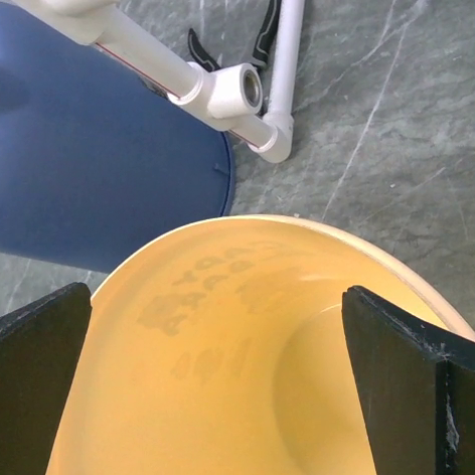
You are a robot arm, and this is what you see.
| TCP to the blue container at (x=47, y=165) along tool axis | 17.8 centimeters |
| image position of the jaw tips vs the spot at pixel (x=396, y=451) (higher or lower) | Higher |
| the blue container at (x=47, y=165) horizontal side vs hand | Left |
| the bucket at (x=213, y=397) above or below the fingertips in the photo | Below |
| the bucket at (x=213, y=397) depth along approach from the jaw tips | 4.2 centimeters |
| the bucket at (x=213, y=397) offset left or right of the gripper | 0.9 centimeters left |
